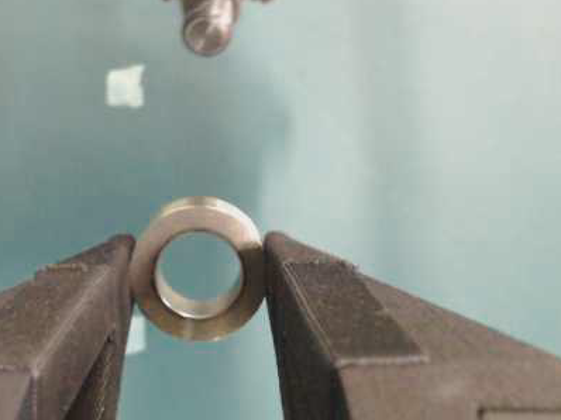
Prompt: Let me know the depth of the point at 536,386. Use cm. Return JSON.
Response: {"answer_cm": 7.9}

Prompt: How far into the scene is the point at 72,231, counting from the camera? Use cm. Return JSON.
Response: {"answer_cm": 22.7}

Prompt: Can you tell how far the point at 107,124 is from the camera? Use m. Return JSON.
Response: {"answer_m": 0.240}

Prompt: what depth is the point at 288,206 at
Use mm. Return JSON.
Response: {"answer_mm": 241}

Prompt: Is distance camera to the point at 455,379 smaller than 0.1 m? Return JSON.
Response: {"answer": true}

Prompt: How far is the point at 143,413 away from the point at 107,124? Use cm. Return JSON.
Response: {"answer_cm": 7.7}

